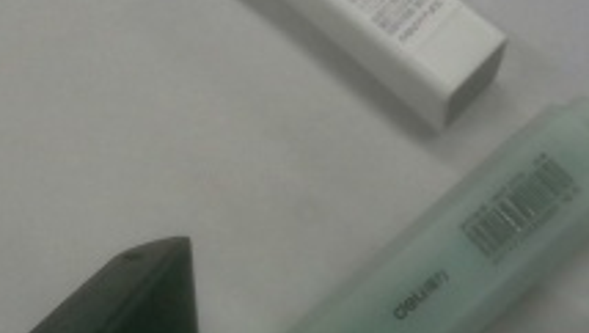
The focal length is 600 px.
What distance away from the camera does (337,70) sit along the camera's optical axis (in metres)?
0.145

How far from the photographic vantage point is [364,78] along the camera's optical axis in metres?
0.143

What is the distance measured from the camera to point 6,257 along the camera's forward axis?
0.478ft

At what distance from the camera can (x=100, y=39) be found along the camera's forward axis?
0.529ft

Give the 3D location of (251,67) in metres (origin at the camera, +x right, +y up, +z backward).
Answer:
(-0.010, 0.024, -0.150)

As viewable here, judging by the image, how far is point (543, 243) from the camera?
0.350 ft

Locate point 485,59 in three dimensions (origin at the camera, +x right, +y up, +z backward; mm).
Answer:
(38, 21, -117)

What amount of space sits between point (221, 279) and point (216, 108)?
0.041 m

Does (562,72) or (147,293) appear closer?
(147,293)

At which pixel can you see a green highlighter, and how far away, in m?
(400, 323), 0.106 m

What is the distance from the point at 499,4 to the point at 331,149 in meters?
0.054

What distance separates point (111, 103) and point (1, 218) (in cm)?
3.8

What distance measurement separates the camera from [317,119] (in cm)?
14.2

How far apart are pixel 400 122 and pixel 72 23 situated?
89 millimetres

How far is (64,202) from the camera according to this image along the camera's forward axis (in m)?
0.148

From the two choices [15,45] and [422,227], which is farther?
[15,45]

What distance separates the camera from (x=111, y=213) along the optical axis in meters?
0.144

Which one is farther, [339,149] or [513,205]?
[339,149]
